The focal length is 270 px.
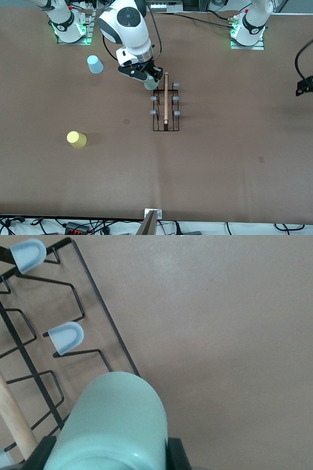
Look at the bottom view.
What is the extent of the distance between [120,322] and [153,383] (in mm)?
92

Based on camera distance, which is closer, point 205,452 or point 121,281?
point 121,281

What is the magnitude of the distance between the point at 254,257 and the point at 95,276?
194 mm

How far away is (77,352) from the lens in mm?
345

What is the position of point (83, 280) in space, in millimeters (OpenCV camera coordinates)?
(-94, -93, 342)

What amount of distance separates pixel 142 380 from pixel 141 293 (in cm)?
17.5

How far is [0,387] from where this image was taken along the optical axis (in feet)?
0.598

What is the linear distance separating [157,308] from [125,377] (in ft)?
0.560

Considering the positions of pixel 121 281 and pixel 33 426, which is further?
pixel 33 426

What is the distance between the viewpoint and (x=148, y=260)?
13.20 inches

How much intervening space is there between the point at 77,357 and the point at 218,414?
202mm

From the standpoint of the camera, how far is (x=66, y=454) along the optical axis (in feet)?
0.382

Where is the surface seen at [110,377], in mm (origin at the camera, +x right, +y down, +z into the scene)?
(-33, 18, 192)

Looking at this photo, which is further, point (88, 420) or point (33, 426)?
point (33, 426)

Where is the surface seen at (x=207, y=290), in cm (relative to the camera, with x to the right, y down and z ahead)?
(6.2, -7.7, 33.9)

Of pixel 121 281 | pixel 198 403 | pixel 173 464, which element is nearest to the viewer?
pixel 173 464

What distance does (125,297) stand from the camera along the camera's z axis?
344mm

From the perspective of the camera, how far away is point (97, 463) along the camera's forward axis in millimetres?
116

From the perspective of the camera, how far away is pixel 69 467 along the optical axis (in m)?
0.115

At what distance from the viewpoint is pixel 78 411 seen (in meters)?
0.151

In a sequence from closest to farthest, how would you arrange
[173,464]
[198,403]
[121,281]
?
[173,464], [121,281], [198,403]

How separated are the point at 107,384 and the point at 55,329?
0.063 metres

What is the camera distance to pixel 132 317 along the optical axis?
34.8 centimetres
